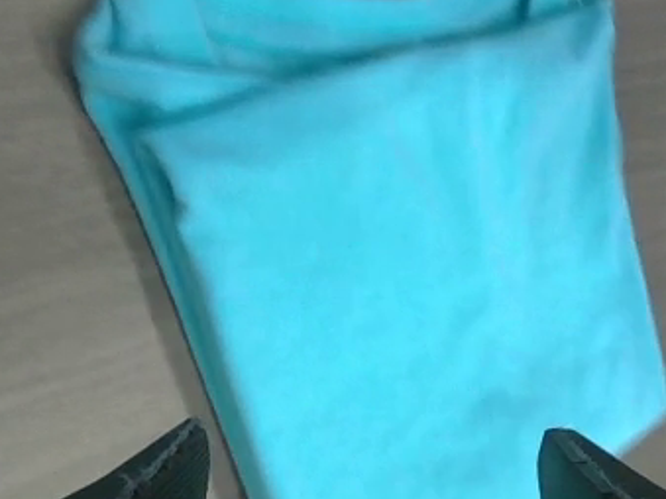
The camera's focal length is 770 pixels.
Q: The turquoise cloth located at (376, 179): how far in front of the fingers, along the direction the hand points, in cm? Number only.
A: 12.9
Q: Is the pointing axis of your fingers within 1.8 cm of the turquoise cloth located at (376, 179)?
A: no
